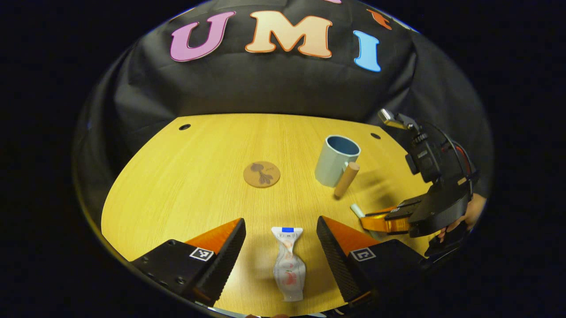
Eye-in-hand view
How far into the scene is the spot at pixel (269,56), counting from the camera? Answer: 0.397 m
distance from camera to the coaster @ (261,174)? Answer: 0.293 m
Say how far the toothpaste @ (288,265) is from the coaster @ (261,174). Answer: 0.207 m
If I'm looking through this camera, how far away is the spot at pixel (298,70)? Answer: 0.455 m
